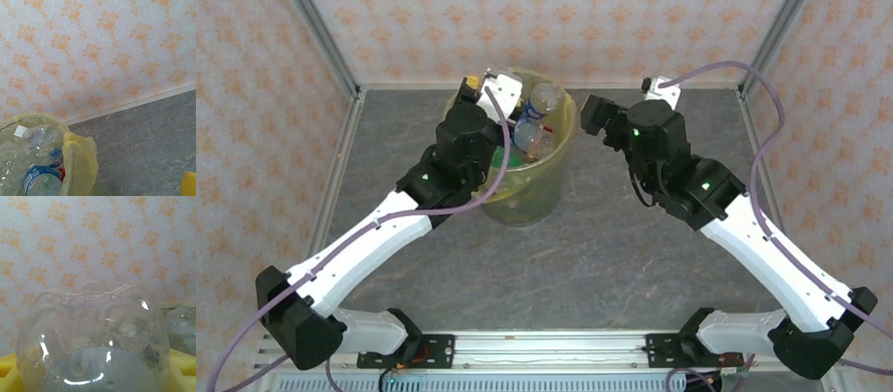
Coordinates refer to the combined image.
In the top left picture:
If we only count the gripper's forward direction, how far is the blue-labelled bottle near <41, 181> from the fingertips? Roughly 15.2 centimeters ahead of the tips.
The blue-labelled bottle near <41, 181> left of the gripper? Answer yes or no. yes
